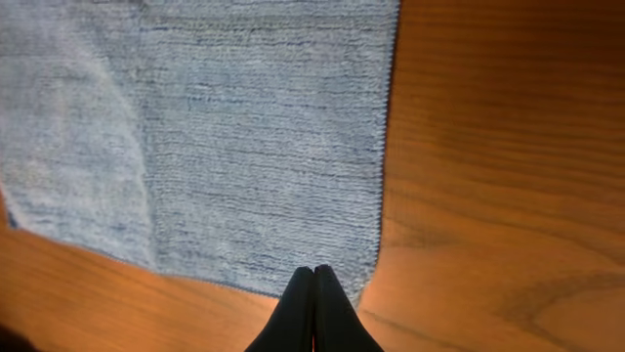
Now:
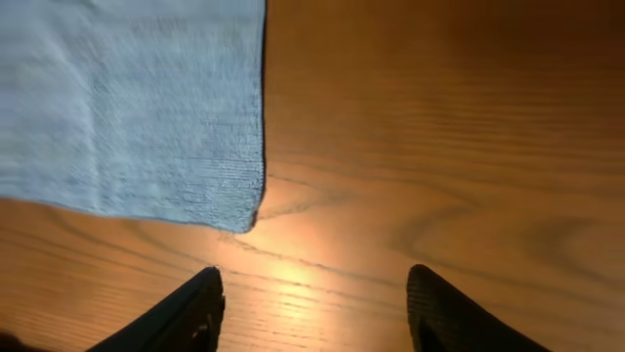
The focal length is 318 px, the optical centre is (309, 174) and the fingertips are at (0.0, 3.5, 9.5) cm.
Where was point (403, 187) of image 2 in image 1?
[535, 237]
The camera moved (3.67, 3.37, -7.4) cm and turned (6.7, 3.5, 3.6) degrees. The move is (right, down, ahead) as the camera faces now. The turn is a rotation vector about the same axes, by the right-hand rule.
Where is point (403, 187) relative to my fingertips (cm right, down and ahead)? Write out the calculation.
In image 1: (535, 237)
Lens distortion: small
Corrected for the turn = (535, 237) rotated by (-6.7, -3.5, -3.6) degrees = (517, 260)
Shift in x = 517 - 403 = 114 px
Pixels from centre = 517 - 309 = 208 px
Depth = (focal length · move right - pixels from centre · move ahead) / shift = (318 · 3.67 - 208 · (-7.4)) / 114 = (1167.06 - (-1539.2)) / 114 = 2706.26 / 114 = 23.7 cm
Right of the camera = (x - centre x) · depth / focal length = (403 - 309) · 23.7 / 318 = 7.0 cm
Down from the camera = (y - centre y) · depth / focal length = (187 - 174) · 23.7 / 318 = 1.0 cm
Offset = (right, down, depth) - fingertips = (7.0, 1.0, 23.7) - (0.0, 3.5, 9.5) = (7.0, -2.5, 14.2) cm
Is that point where the fingertips would close? no
